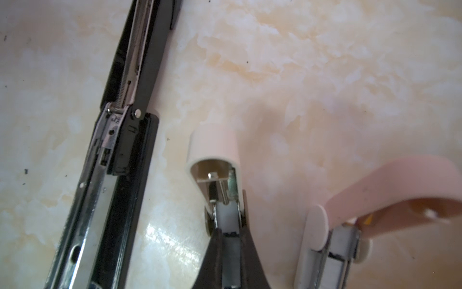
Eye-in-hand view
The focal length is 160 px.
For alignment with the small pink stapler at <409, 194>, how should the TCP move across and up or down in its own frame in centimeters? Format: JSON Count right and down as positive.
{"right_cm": 6.3, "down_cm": -4.8}
